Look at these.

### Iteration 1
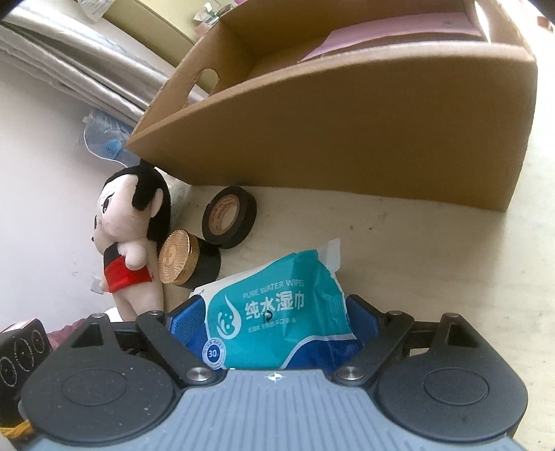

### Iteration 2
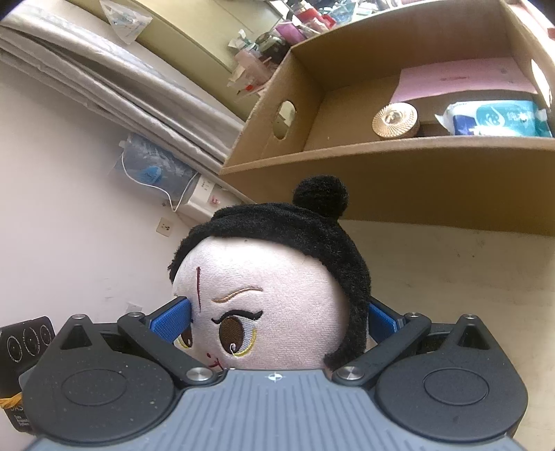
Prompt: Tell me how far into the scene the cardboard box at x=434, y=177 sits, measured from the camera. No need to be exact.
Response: ~17 cm.

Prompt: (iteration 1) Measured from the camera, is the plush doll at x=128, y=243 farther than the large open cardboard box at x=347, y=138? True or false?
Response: True.

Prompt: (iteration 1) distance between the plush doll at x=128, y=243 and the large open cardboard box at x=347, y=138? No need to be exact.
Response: ~27 cm.

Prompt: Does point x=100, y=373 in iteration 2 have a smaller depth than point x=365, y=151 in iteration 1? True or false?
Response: True.

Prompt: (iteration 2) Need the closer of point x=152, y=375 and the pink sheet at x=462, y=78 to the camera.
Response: Point x=152, y=375.

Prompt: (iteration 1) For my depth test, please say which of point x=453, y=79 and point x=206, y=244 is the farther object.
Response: Point x=206, y=244.

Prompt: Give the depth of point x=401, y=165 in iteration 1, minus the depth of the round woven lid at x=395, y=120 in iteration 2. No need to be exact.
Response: -12 cm.

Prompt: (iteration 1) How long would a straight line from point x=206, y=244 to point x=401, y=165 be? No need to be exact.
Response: ~20 cm.

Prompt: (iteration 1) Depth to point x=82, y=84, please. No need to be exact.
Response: ~70 cm.

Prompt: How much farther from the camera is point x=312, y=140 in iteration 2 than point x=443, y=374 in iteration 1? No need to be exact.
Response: 37 cm.

